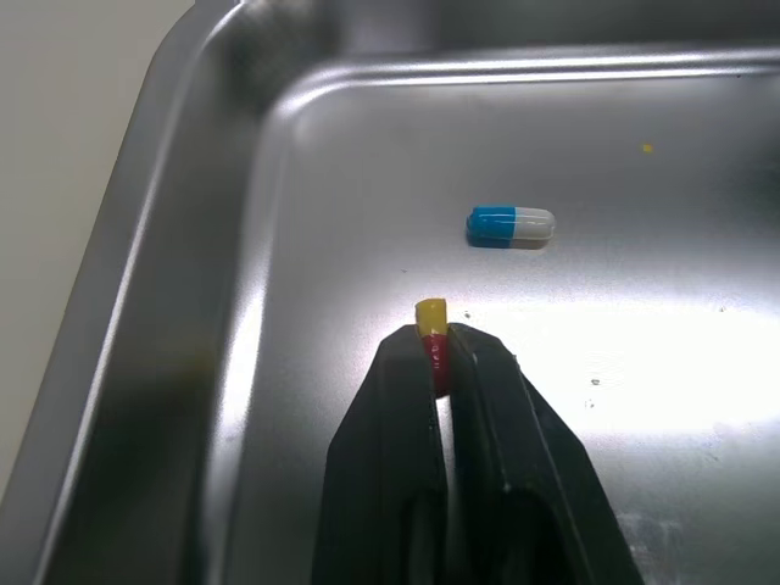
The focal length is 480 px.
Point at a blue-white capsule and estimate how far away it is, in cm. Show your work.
Pixel: (500, 224)
Opposite edges: (467, 226), (553, 226)
Apparent size = 553 - 467 = 86 px
True size ≈ 1.9 cm
Depth = focal length × true size / apparent size = 480 × 1.9 / 86 = 10.6 cm
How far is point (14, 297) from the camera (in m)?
0.111
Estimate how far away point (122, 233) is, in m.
0.093
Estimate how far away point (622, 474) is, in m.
0.089
